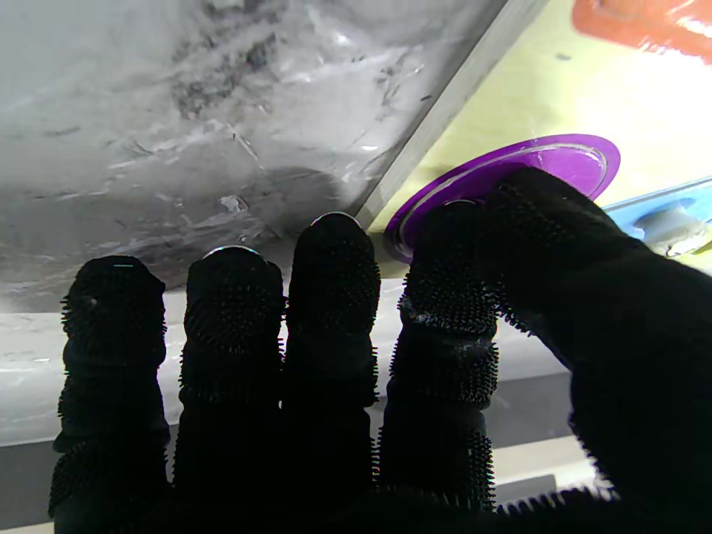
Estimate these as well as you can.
Q1. Between pixel <522, 156> and the blue diamond @ <676, 201>, which is nearer the lens?
A1. Pixel <522, 156>

Q2. What's the depth of pixel <658, 107> in this frame, in centimeters?
A2. 8 cm

Q3. What's the camera depth reading for pixel <390, 158>, in centimeters?
A3. 8 cm

Q4. Tell me the distance between pixel <318, 320> and the blue diamond @ <676, 201>. Report lengths in centimeters.
A4. 10 cm

Q5. What's the depth to pixel <250, 386>, in centimeters?
A5. 9 cm

Q6. What distance is pixel <193, 196> from the camera at, in centimeters?
A6. 7 cm

Q7. Identify the one closer to the camera: pixel <142, 67> or pixel <318, 320>.
A7. Pixel <142, 67>

